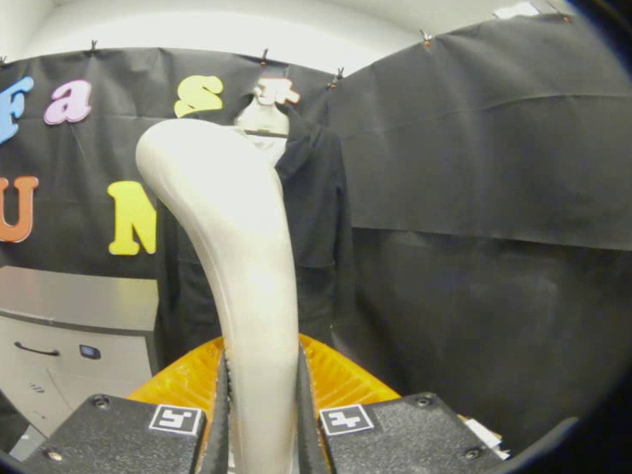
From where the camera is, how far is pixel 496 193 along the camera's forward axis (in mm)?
418

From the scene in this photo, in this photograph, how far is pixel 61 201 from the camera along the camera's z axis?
484 millimetres

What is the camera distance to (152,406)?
56 mm

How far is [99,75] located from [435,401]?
0.947m

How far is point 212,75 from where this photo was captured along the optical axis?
25.84 inches

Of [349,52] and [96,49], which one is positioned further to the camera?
[349,52]

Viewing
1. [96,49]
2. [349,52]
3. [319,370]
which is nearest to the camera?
[319,370]

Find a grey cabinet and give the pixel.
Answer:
[56, 325]

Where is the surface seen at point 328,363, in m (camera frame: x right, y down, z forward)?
(0.008, 0.064, 0.111)

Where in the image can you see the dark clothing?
(317,223)

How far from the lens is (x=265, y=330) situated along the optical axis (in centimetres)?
10.7

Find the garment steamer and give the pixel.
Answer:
[236, 257]

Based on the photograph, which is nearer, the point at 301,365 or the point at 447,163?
the point at 301,365

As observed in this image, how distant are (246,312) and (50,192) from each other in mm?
779

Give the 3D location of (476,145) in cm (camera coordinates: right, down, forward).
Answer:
(32.3, -19.5, 44.1)

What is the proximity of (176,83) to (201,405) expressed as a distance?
867 millimetres

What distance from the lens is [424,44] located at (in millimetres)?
467

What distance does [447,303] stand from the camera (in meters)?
0.521

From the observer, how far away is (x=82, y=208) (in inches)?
20.49

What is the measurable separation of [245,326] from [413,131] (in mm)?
624

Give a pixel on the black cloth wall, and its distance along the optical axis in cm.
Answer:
(483, 172), 43.7 cm
